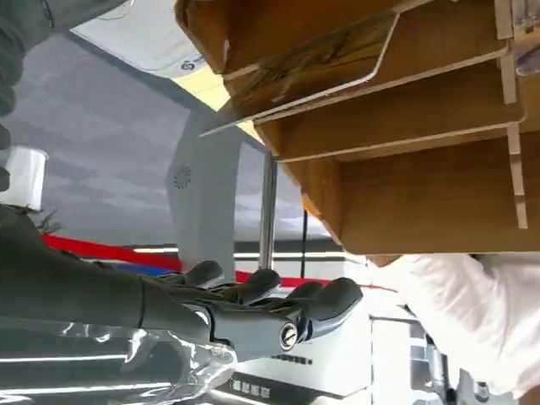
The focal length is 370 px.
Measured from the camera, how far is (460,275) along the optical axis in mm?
605

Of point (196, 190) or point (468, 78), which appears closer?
point (468, 78)

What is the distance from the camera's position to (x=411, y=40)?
5.40 inches

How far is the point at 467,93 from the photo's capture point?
0.145 metres

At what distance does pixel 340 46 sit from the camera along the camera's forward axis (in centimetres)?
11.5

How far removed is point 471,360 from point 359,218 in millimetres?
566

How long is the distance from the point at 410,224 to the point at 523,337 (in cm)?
55.9

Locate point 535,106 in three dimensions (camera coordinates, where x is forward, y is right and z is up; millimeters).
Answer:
(183, 129, 47)

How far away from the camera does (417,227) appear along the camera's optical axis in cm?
21.4

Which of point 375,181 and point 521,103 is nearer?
point 521,103

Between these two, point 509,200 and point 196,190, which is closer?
point 509,200

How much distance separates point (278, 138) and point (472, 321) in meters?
0.584

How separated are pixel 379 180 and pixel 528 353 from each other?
589mm

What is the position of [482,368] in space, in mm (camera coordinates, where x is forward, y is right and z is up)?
(644, 367, -288)

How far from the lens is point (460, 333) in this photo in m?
0.621

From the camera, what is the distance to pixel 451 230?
0.669 ft

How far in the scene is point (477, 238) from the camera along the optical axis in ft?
0.642

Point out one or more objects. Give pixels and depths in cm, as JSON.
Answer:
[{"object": "leaning card", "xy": [306, 61], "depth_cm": 12.0}, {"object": "box", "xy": [417, 182], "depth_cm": 22.1}]
